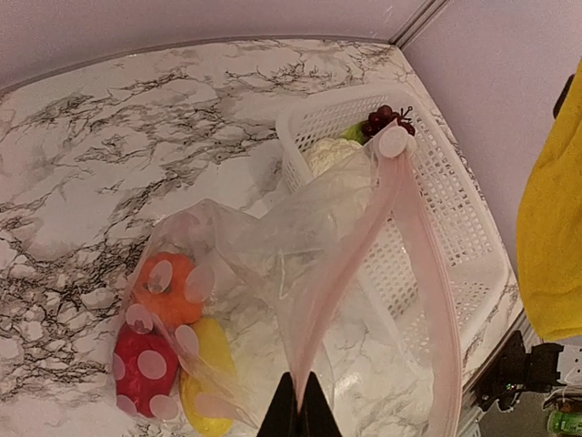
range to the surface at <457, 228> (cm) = 45
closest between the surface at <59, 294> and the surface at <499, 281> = surface at <59, 294>
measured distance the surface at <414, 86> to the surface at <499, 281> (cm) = 46
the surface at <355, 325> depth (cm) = 38
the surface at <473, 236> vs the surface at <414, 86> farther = surface at <414, 86>
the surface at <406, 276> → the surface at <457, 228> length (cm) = 13
